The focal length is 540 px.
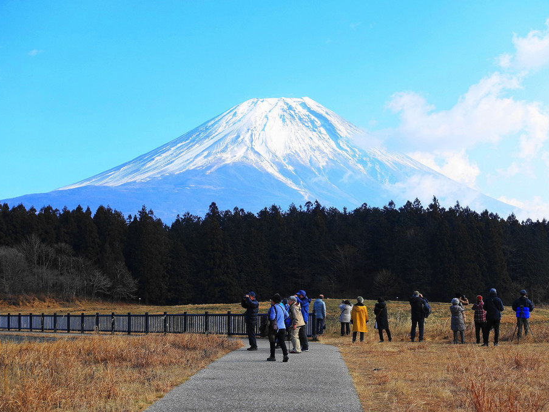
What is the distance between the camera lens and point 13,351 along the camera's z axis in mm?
12069

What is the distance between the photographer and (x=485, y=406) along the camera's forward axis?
20.3 feet

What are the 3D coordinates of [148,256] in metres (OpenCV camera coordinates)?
(-17.15, 6.88, 74.39)

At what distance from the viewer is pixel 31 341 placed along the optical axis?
49.1 feet

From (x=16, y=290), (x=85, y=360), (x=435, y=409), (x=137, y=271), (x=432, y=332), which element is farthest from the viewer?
(x=137, y=271)

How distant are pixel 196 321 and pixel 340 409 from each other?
15.8 meters

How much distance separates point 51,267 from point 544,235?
2693 inches

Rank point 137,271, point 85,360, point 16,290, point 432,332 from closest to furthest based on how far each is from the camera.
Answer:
point 85,360 → point 432,332 → point 16,290 → point 137,271

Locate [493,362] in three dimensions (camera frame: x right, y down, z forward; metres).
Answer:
(4.82, 3.45, 11.90)

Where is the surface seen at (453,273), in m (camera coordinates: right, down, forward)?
(22.04, 8.37, 66.62)

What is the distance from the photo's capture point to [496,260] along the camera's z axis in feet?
224

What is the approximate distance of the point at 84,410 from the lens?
22.6 ft

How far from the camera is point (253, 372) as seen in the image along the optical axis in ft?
34.8

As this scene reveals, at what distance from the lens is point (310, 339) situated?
20126 mm

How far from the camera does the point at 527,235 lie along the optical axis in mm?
77390

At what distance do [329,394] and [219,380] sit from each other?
89.6 inches

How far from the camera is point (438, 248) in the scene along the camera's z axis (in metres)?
70.1

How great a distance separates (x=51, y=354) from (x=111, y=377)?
3.09m

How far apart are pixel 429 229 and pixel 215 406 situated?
71.6m

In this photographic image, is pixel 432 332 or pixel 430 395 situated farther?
pixel 432 332

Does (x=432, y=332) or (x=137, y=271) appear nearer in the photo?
(x=432, y=332)

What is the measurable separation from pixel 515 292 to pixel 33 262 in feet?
201

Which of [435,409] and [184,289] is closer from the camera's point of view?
[435,409]
